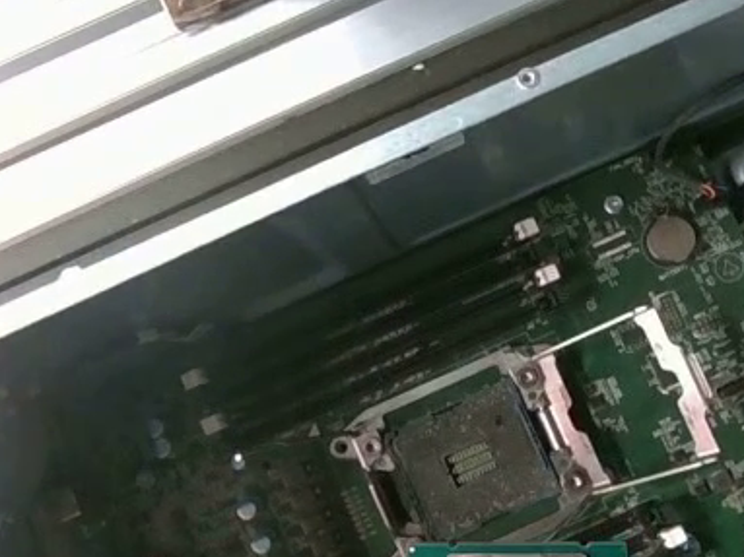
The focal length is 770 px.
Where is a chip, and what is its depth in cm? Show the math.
Position in the image: (471, 457)
Edges: (412, 490), (534, 435)
Size in the image = sqrt((534 - 412)^2 + (490 - 435)^2) = 134 px
True size ≈ 5.5 cm
Depth = focal length * true size / size in the image = 770 * 5.5 / 134 = 31.6 cm
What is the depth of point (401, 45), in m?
0.351
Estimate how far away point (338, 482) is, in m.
0.320
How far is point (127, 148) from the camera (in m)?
0.355
